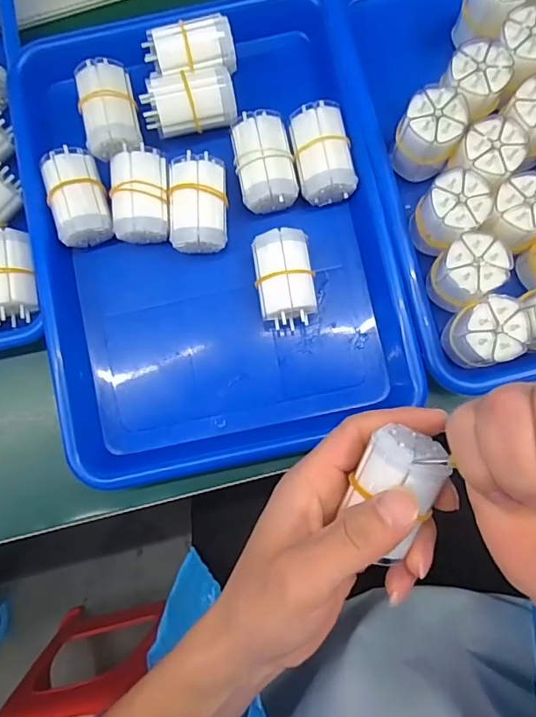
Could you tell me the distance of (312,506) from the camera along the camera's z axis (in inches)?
9.46

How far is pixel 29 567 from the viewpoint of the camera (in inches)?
48.68

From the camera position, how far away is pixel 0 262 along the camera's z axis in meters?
0.343

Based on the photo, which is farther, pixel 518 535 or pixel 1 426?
pixel 1 426

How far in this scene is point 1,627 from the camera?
3.533 ft

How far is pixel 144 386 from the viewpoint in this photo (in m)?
0.361

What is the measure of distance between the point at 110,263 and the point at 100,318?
0.044 meters

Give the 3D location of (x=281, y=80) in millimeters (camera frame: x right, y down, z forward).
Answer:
(11, -221, 393)

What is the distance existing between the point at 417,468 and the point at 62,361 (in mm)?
249

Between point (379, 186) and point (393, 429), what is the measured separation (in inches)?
7.17

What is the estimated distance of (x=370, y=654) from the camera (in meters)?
0.356

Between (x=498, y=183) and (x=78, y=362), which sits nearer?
(x=498, y=183)

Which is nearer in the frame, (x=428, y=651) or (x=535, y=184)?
(x=535, y=184)

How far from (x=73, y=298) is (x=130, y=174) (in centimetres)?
9.9

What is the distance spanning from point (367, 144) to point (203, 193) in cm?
12.1

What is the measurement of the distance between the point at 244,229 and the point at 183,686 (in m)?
0.287

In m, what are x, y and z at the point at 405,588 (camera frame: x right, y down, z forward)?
(0.067, 0.112, 0.244)

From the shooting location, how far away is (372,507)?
8.58 inches

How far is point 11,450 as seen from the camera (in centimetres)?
37.0

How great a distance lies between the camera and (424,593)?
0.432 metres

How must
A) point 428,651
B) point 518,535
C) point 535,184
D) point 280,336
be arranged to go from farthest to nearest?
point 428,651, point 280,336, point 535,184, point 518,535

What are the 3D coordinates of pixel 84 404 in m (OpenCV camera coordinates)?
(-0.131, 0.032, 0.353)

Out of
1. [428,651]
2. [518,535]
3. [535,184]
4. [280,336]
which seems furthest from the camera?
[428,651]
